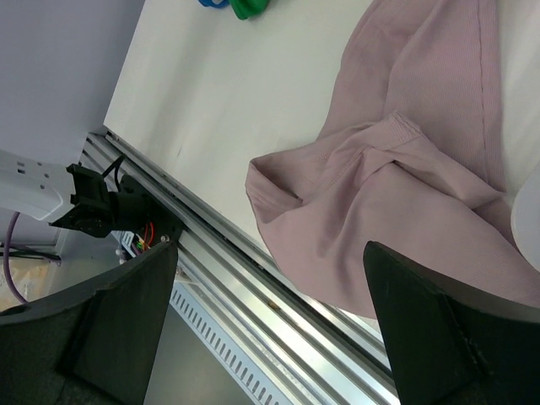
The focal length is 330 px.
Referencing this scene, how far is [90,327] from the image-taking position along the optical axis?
8.0cm

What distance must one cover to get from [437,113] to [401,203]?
3.82 inches

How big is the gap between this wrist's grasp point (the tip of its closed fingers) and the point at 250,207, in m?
0.286

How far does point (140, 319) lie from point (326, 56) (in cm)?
36.5

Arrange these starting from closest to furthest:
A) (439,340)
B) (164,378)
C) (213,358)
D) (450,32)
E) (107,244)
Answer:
(439,340) < (450,32) < (213,358) < (164,378) < (107,244)

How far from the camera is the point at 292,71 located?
41.4 cm

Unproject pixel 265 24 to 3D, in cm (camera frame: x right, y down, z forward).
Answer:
(-1.1, -25.0, 45.0)

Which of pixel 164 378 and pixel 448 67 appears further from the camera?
pixel 164 378

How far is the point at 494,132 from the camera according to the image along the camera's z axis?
27.9 centimetres

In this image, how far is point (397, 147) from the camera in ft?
0.909

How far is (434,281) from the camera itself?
0.318ft

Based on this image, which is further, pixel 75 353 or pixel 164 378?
pixel 164 378

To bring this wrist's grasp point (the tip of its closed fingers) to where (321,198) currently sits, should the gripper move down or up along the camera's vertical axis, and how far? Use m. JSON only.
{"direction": "up", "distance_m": 0.027}

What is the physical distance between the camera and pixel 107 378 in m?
0.089

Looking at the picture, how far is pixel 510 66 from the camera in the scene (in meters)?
0.277

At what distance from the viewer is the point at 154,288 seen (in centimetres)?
12.3

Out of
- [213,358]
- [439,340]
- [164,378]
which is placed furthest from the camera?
[164,378]

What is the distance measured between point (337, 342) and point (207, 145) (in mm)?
322

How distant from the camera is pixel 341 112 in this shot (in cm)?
35.9

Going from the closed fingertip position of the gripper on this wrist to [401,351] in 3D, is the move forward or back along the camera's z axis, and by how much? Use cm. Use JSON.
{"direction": "back", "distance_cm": 4.0}

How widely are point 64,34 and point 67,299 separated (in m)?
0.727

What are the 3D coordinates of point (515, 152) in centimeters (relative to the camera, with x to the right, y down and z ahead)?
(19.9, -4.4, 26.9)

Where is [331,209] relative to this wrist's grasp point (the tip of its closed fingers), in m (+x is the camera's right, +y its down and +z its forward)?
(0.057, -0.016, 0.168)

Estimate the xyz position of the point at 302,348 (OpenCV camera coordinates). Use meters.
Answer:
(0.032, 0.158, 0.366)

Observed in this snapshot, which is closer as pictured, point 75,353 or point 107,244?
point 75,353

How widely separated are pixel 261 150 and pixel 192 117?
6.27 inches

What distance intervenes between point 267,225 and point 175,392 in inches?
12.38
